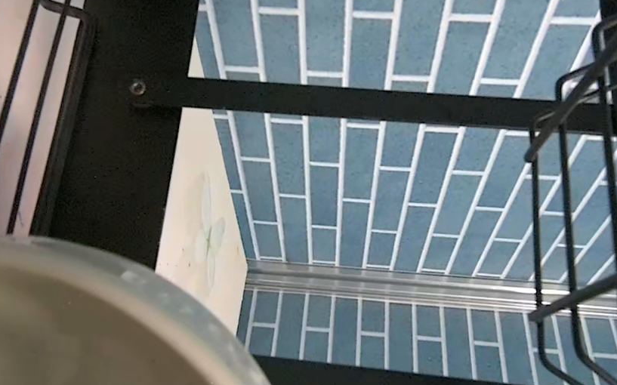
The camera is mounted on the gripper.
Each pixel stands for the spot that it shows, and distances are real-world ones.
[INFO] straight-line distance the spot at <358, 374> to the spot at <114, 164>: 0.116 meters
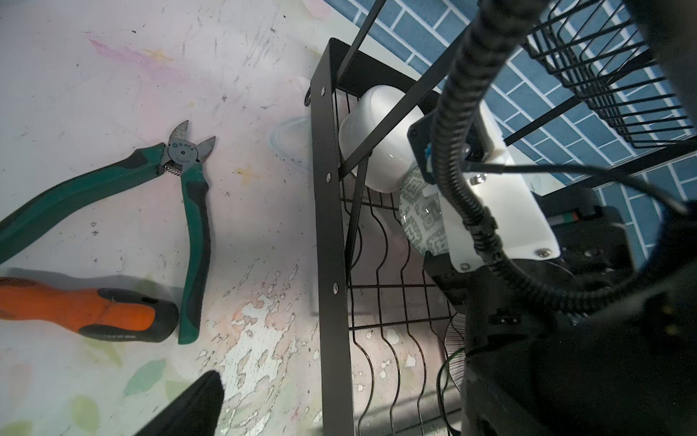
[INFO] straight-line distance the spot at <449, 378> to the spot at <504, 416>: 0.275 meters
